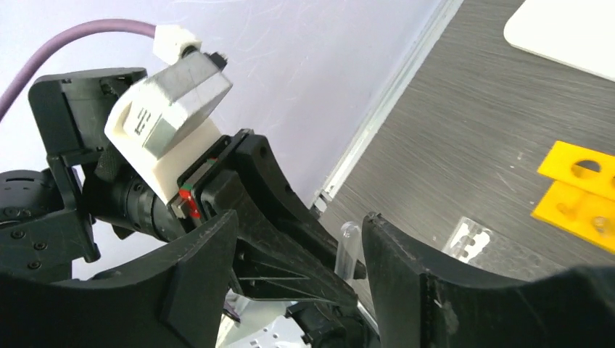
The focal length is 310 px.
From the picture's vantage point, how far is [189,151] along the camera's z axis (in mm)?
176

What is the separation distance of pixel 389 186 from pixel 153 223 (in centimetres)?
44.1

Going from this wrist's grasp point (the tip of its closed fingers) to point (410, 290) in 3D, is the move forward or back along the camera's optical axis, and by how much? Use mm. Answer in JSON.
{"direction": "back", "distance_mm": 66}

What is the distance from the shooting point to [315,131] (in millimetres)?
666

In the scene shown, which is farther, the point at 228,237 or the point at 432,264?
the point at 228,237

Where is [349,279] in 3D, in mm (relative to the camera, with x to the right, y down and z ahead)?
(31, 67, 207)

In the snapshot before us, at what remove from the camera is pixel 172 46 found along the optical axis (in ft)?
0.535

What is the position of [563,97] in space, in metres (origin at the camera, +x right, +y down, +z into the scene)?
(0.343, -0.106, 0.410)

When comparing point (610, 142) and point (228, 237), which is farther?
point (610, 142)

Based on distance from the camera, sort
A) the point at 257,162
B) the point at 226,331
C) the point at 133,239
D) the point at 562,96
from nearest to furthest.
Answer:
the point at 257,162
the point at 562,96
the point at 133,239
the point at 226,331

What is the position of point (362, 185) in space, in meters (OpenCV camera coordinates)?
(0.114, 0.016, 0.612)

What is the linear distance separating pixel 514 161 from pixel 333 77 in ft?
1.137

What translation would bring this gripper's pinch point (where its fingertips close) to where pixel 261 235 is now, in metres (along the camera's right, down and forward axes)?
(-0.021, 0.016, 0.032)

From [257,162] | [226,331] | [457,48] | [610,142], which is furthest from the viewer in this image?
[226,331]

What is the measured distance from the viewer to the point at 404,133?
0.576 meters

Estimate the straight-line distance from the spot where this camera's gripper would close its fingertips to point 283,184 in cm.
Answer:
6.0

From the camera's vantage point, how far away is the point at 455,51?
1.776ft

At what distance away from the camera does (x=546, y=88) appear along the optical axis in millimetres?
426

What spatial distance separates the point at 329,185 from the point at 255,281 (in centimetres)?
50.4

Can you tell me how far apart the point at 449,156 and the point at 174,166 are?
1.485 ft

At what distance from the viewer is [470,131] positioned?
1.600ft

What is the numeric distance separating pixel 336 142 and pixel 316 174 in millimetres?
87

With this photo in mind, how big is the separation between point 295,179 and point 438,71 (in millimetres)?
358

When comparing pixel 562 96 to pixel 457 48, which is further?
pixel 457 48

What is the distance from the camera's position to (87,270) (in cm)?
55.2

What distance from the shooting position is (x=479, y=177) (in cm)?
46.0

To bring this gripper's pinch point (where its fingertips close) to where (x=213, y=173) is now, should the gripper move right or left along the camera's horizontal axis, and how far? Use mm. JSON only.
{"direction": "left", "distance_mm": 47}
